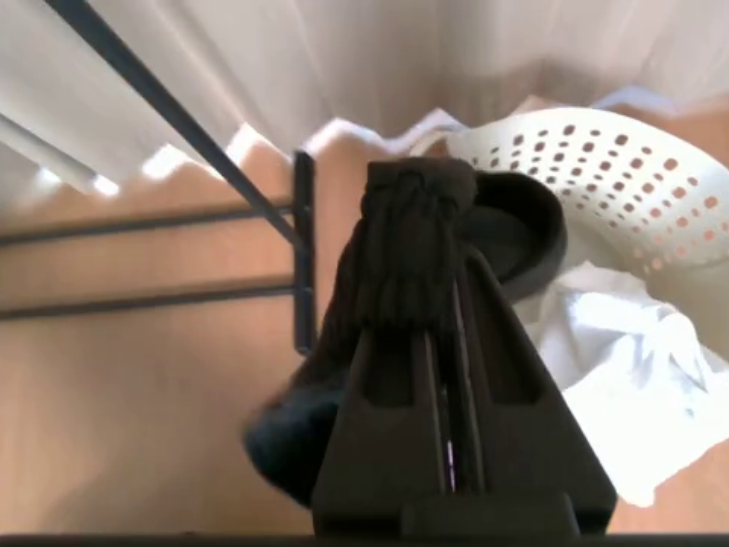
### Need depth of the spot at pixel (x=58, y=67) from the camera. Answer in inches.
32in

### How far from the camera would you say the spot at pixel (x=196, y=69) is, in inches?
34in

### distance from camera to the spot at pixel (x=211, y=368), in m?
0.96m

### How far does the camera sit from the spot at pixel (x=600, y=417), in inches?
20in

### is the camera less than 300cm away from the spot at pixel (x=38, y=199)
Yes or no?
yes

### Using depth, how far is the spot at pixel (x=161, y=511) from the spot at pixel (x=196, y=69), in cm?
78cm

